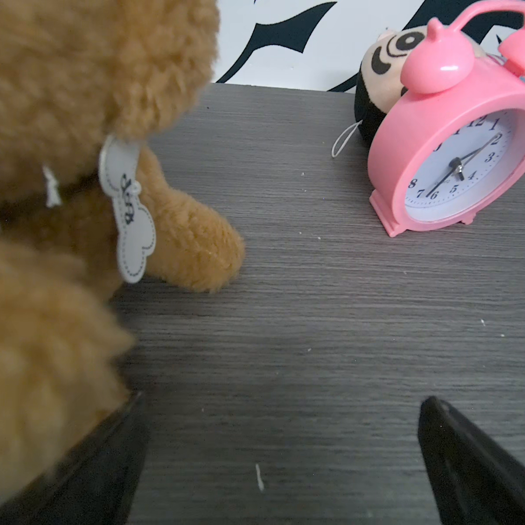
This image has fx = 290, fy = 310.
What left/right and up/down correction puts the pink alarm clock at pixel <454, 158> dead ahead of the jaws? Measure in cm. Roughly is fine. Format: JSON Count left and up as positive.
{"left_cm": -11, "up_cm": 5}
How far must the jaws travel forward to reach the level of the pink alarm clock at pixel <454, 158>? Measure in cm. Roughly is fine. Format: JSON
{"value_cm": 13}
